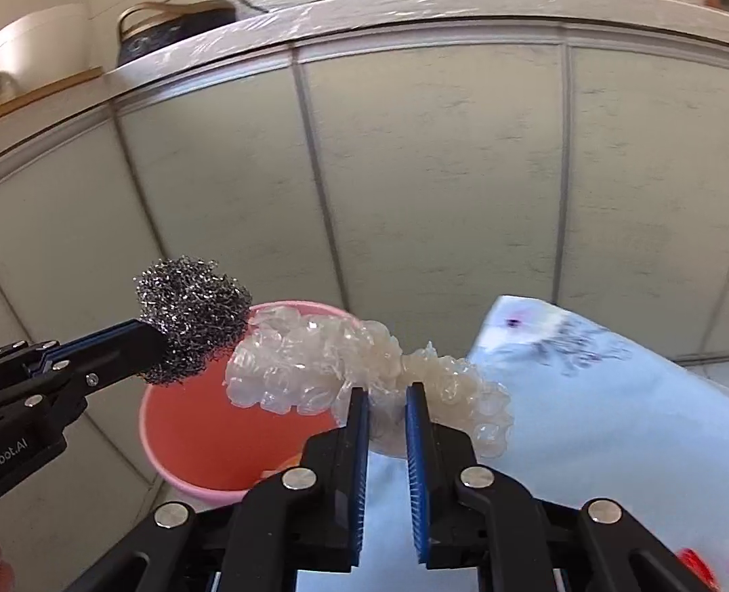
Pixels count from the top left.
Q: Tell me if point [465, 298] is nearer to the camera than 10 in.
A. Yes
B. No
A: B
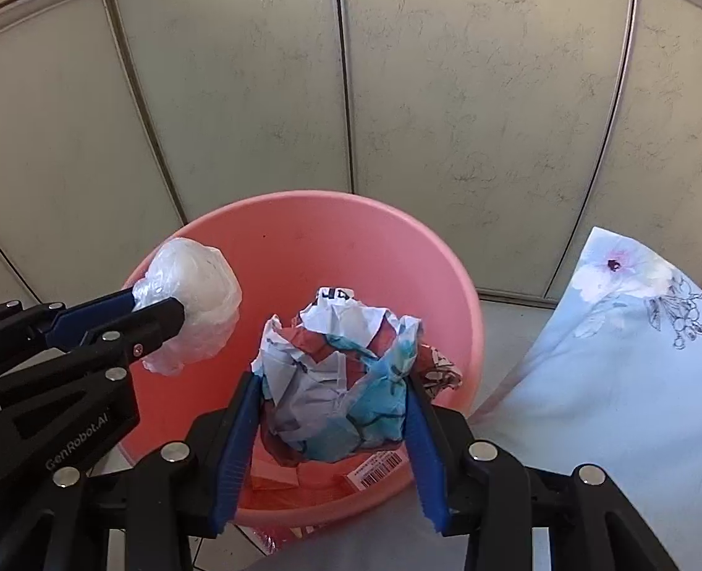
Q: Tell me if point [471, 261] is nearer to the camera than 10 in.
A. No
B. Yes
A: A
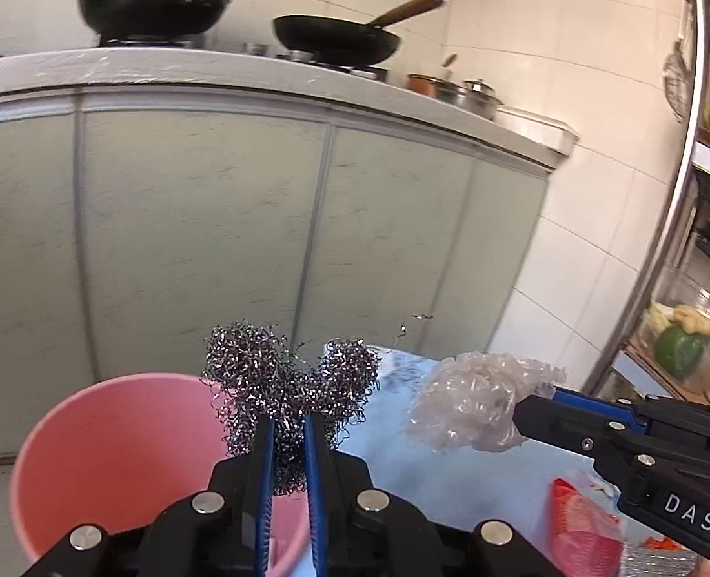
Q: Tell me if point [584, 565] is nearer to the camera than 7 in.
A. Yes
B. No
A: B
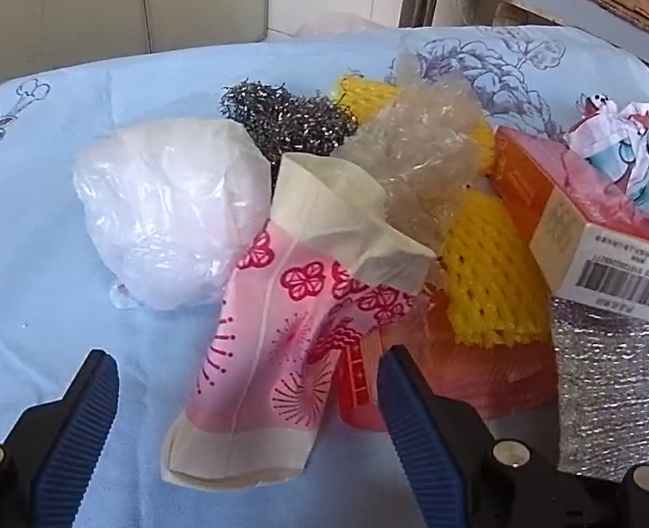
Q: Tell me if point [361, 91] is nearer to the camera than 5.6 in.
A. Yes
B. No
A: B
